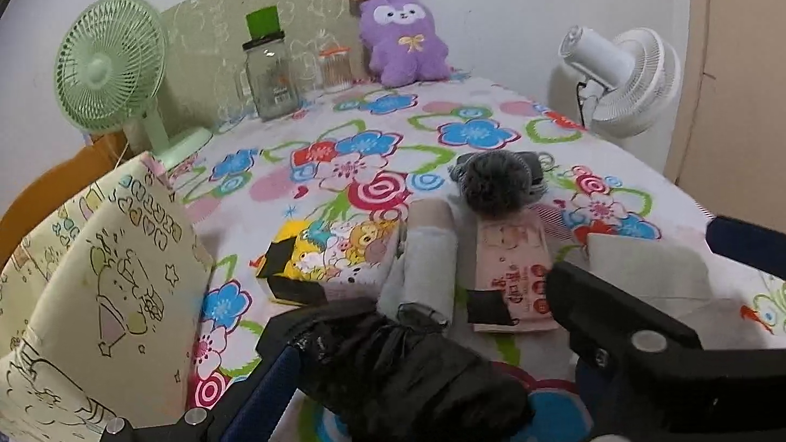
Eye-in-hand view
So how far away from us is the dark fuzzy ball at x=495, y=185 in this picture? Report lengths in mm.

184

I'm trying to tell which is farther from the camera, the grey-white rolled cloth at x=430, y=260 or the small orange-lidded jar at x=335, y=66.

small orange-lidded jar

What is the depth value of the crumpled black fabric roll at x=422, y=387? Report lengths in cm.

10.8

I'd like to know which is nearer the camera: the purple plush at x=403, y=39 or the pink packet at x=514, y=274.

pink packet

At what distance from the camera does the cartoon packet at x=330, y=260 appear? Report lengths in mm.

163

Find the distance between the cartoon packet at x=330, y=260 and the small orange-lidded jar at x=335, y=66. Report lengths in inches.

18.9

